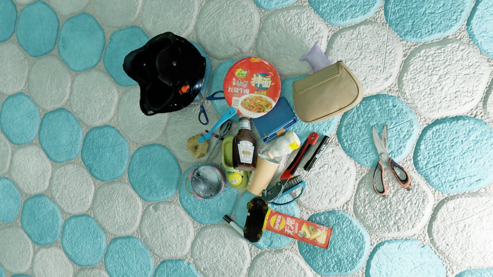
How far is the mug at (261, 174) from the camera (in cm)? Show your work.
Opposite edges: (269, 157), (251, 193)
Real size across the view ≈ 13.2 cm
Size in the image = √((269 - 251)² + (193 - 157)²) = 40 px
Focal length ≈ 350 px
Depth = focal length · real size / size in the image = 350 · 13.2 / 40 = 115.5 cm
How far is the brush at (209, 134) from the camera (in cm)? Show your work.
Opposite edges: (232, 107), (194, 157)
Real size across the view ≈ 21.4 cm
Size in the image = √((232 - 194)² + (157 - 107)²) = 63 px
Depth = focal length · real size / size in the image = 350 · 21.4 / 63 = 118.9 cm
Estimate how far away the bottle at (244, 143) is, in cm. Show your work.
Opposite edges: (244, 116), (244, 171)
Real size across the view ≈ 17.7 cm
Size in the image = 171 - 116 = 55 px
Depth = focal length · real size / size in the image = 350 · 17.7 / 55 = 112.6 cm
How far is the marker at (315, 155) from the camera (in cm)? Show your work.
Opposite edges: (328, 136), (305, 170)
Real size across the view ≈ 13.2 cm
Size in the image = √((328 - 305)² + (170 - 136)²) = 41 px
Depth = focal length · real size / size in the image = 350 · 13.2 / 41 = 112.7 cm
